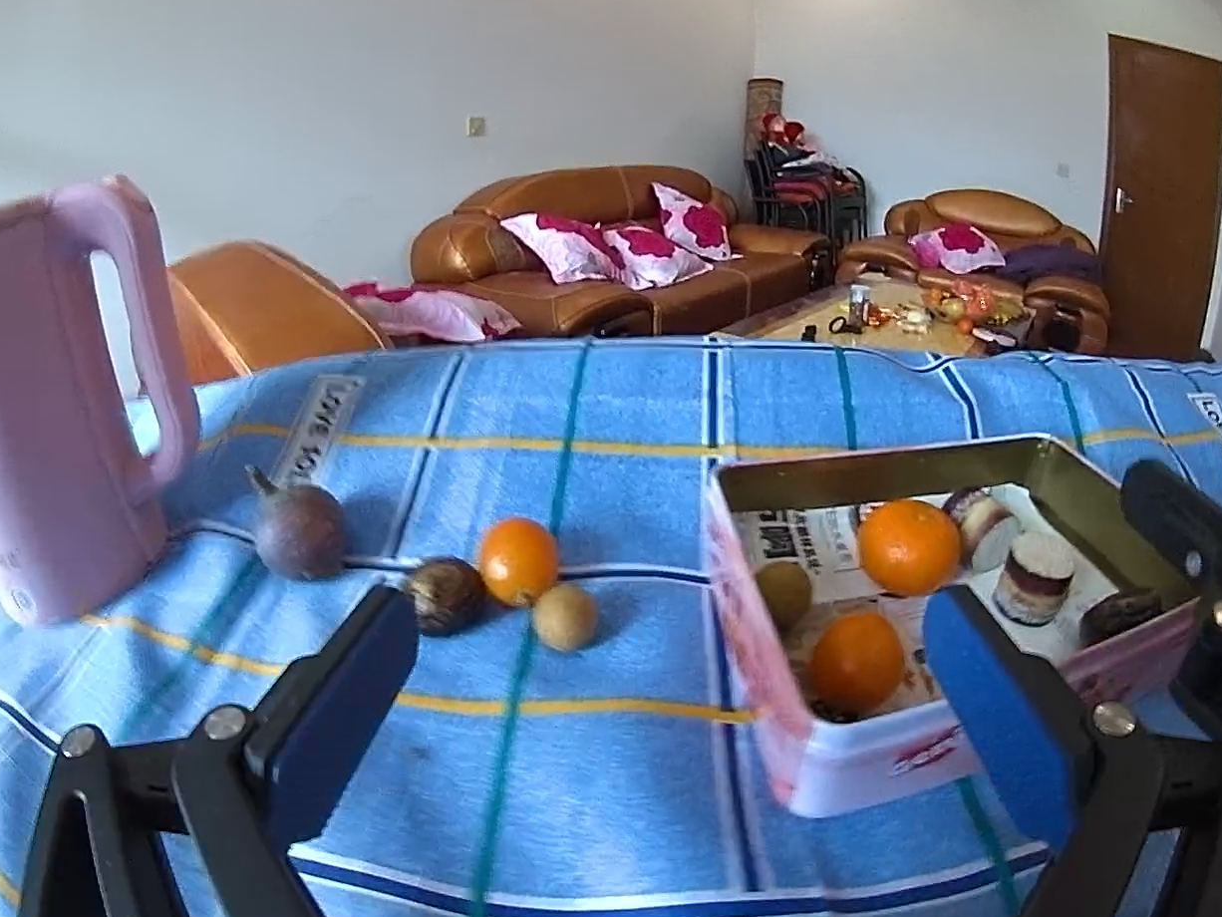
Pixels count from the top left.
<question>If I tell you to grab whichever is farther right in the image, which do you take, the small orange seen at (516, 564) or the purple fruit seen at (300, 537)?</question>
<answer>the small orange</answer>
<question>If columns are counted from the image's left edge, is the small orange seen at (516, 564)'s column number minus the purple fruit seen at (300, 537)'s negative or positive?</question>
<answer>positive</answer>
